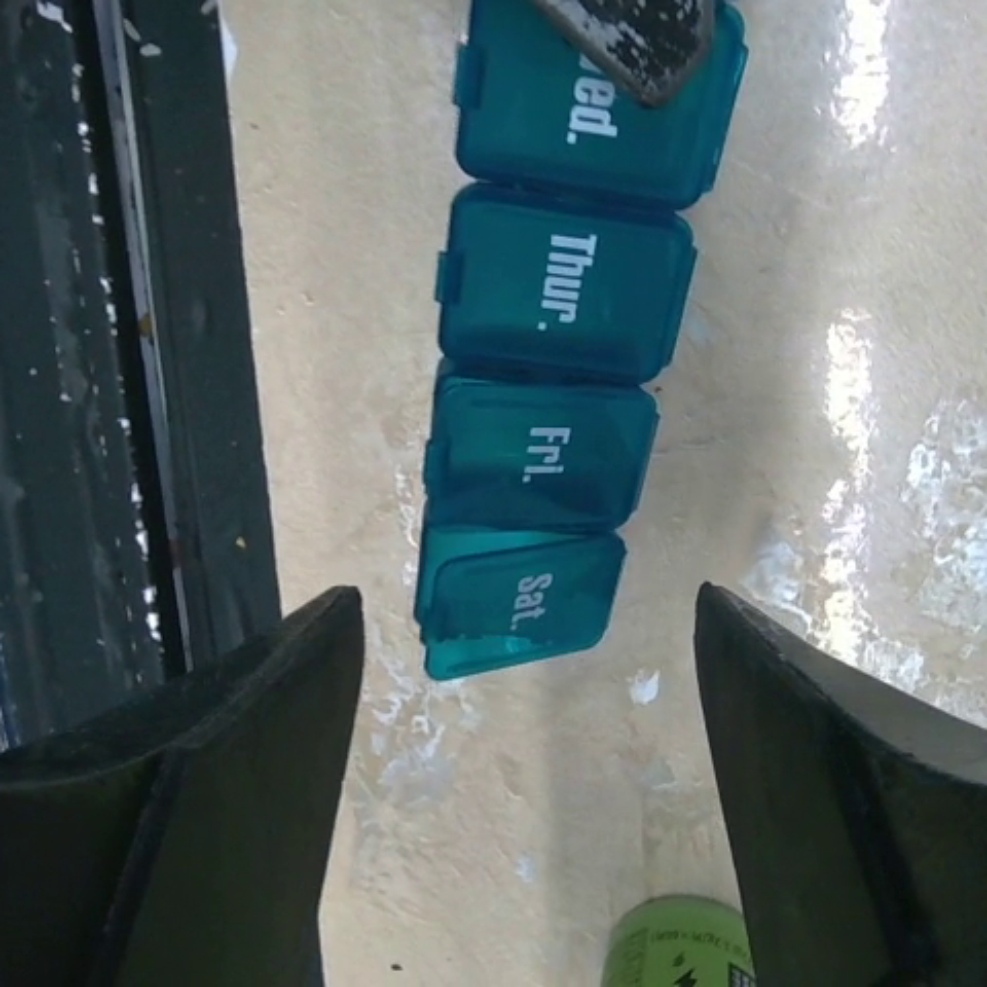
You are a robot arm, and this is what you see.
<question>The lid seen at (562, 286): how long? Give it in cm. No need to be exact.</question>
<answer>4 cm.</answer>
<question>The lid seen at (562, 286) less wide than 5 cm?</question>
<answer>Yes.</answer>
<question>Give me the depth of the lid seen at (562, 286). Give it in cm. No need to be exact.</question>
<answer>Approximately 13 cm.</answer>
